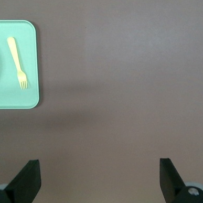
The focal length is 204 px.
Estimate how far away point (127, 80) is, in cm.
63.1
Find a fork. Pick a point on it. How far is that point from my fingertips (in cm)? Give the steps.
Where the fingertips would meet: at (100, 161), depth ≈ 16.4 cm
Fork: at (17, 62), depth ≈ 60.9 cm
Forward = object depth - fingertip depth = 60.9 - 16.4 = 44.5 cm
Right of the fingertips ≈ -28.0 cm
Down from the fingertips ≈ -13.7 cm
Distance = √(forward² + right² + down²) = √(44.5² + (-28.0)² + (-13.7)²) = 54.3 cm
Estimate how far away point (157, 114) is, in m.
0.648
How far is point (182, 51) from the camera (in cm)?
62.1
